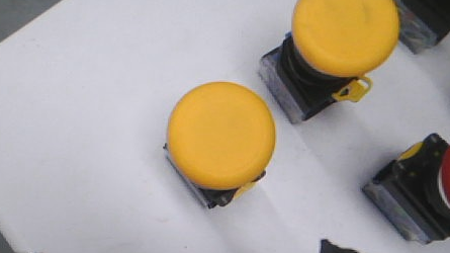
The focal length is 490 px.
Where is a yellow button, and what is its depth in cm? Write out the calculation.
Location: (220, 125)
Opposite edges: (167, 136), (274, 136)
Span in pixels = 274 - 167 = 107 px
Actual span ≈ 3.7 cm
Depth = focal length * actual span / span in pixels = 490 * 3.7 / 107 = 16.9 cm
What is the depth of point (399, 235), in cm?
23.9
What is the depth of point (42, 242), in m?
0.24
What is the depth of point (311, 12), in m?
0.18
